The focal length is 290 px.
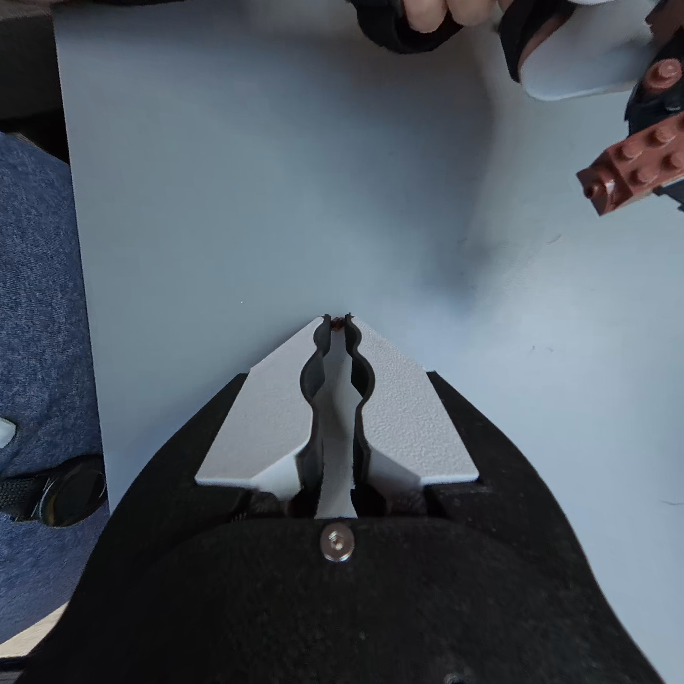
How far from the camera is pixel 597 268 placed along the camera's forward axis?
15.9 cm

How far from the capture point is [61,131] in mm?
279

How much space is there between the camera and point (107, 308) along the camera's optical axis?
15.8 centimetres

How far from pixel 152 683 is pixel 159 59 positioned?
266 millimetres

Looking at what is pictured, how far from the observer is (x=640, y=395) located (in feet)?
0.498

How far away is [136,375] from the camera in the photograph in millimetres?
154

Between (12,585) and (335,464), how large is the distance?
173 millimetres

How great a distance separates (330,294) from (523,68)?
0.119 meters

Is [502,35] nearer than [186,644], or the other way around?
[186,644]

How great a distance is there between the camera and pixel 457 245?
161 millimetres

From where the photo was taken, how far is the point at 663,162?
7.8cm

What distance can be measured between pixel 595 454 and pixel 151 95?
0.318 meters

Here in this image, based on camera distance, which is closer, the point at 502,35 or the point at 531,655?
the point at 531,655

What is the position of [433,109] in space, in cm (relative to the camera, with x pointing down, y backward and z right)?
(-13.7, -16.9, 5.4)

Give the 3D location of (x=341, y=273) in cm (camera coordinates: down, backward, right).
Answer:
(-3.8, -16.0, 0.0)

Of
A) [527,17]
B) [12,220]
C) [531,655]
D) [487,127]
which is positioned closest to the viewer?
[531,655]

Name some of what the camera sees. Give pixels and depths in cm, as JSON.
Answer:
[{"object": "black smartwatch", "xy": [63, 492], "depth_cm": 13.8}, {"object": "table", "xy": [259, 185], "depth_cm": 16.5}]

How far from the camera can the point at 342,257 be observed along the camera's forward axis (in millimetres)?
161
